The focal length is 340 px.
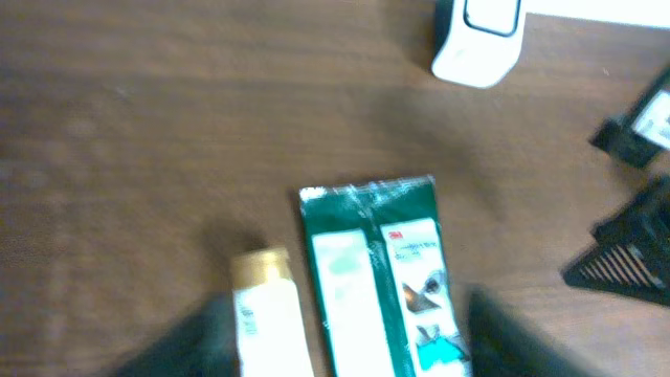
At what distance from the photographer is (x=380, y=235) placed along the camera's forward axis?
33.4 cm

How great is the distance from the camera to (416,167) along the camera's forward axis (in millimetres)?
384

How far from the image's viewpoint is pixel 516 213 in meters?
0.400

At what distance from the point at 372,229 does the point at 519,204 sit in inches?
7.84

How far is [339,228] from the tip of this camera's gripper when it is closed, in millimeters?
232

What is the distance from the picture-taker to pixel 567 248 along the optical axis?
0.403 meters

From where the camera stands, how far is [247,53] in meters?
0.373

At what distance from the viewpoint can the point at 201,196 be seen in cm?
31.5

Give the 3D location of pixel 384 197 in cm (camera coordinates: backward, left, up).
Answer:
(-34.4, -4.9, -0.8)

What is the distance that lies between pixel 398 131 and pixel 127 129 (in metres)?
0.278

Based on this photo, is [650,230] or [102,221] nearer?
[650,230]

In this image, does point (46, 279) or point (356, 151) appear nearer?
point (46, 279)

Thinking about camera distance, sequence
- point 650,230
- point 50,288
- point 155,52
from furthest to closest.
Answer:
point 155,52, point 50,288, point 650,230

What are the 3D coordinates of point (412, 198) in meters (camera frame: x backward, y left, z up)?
(-0.354, -0.080, -0.009)

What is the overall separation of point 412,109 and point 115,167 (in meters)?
0.318

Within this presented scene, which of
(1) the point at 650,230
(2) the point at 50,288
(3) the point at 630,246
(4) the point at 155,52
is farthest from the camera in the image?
(4) the point at 155,52

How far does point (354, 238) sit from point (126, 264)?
199mm

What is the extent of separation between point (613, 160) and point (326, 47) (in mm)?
425

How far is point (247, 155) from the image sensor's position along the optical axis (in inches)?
13.32

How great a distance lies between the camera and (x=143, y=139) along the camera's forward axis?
0.318 m

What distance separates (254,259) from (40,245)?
17.6 centimetres

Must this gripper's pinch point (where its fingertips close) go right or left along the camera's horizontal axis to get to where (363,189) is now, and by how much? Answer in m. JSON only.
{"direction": "right", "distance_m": 0.028}

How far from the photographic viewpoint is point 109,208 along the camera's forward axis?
11.52 inches

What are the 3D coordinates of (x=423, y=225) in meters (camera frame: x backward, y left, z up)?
(-0.349, -0.090, -0.037)

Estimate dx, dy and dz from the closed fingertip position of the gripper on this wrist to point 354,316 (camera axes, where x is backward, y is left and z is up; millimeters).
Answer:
(-217, -18, -83)

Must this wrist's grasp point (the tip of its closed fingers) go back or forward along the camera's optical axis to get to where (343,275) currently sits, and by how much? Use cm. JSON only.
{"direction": "forward", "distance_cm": 22.2}

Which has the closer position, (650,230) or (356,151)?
(650,230)
